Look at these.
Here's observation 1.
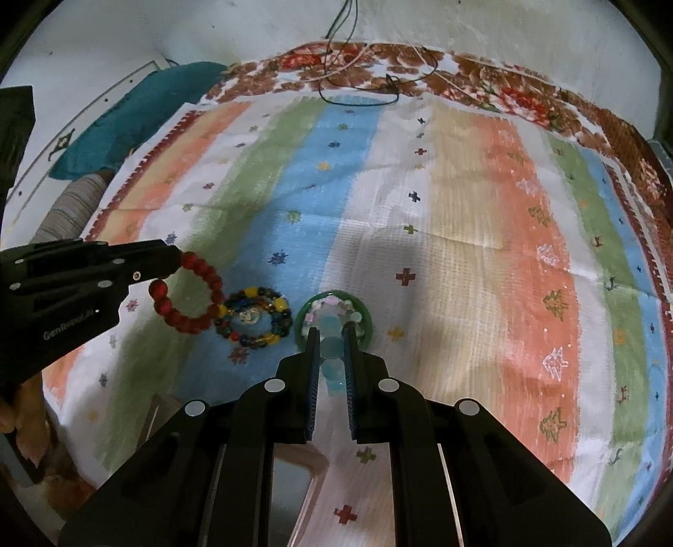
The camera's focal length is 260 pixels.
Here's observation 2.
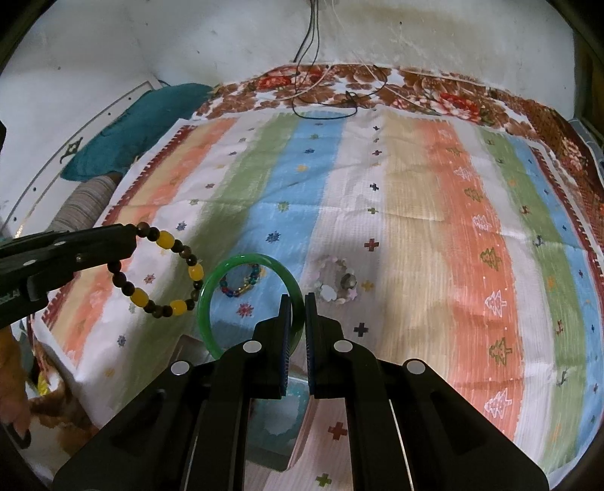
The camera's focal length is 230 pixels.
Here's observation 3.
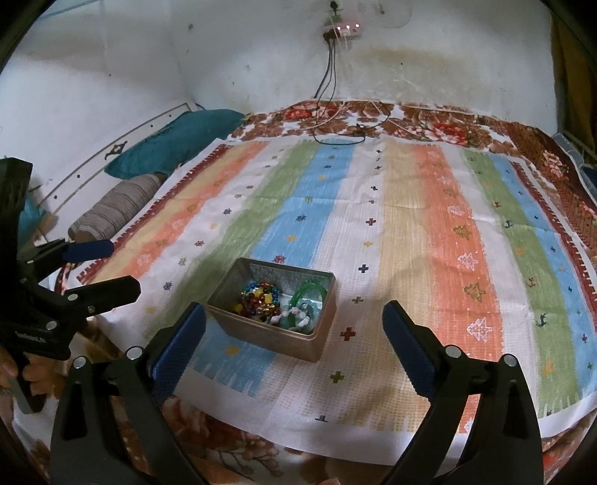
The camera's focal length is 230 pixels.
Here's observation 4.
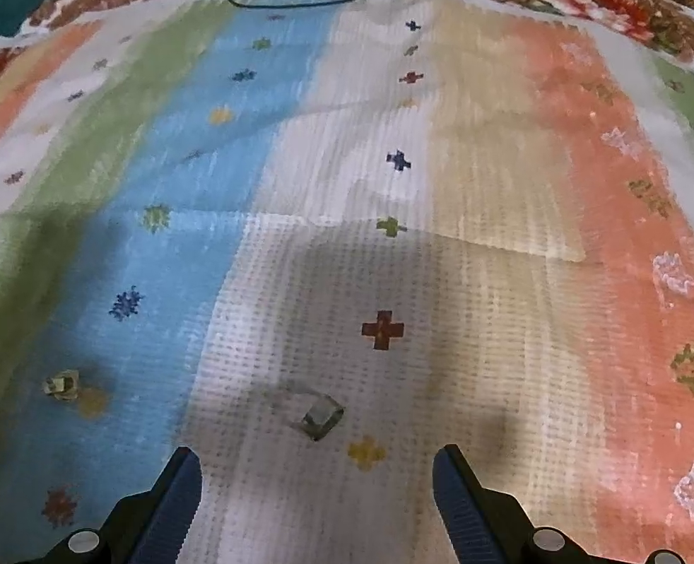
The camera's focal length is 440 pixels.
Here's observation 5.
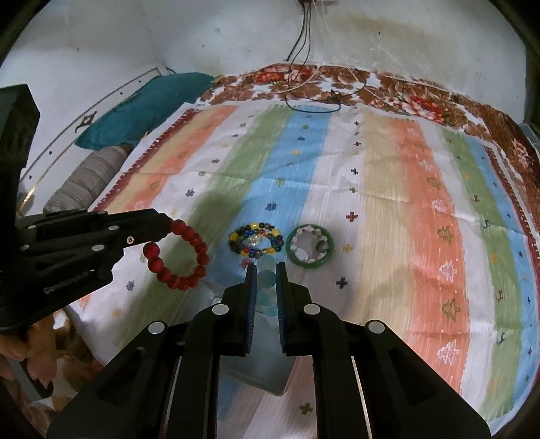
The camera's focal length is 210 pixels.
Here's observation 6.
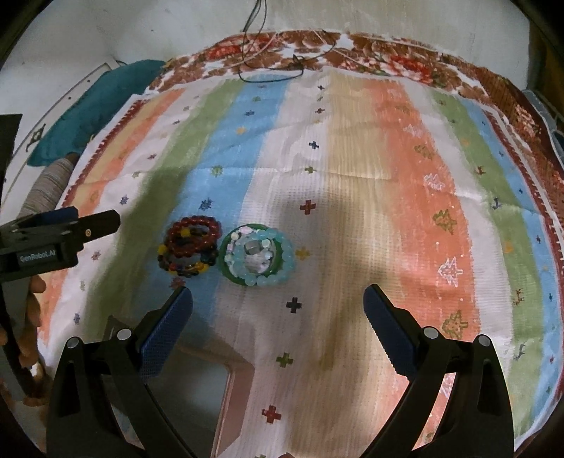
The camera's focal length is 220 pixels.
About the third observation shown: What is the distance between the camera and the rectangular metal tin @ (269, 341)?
25.1 cm.
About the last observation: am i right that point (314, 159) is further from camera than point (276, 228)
Yep.
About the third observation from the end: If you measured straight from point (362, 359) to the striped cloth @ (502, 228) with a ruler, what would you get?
11.3 cm.
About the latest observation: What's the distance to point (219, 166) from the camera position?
32.0 cm.
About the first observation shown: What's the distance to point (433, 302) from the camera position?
23.6 cm.
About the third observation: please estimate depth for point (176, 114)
103.8 cm.
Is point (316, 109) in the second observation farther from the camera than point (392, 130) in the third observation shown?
Nope.
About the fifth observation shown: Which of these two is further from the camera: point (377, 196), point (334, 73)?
Point (334, 73).
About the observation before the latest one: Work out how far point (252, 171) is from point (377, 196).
25.9 cm.
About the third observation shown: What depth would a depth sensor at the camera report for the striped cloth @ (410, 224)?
39.3 cm.
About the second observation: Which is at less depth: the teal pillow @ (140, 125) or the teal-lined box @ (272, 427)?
The teal-lined box.
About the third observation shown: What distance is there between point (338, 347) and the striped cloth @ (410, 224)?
26.7 cm.
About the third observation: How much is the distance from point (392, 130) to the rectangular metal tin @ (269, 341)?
83.4 cm.
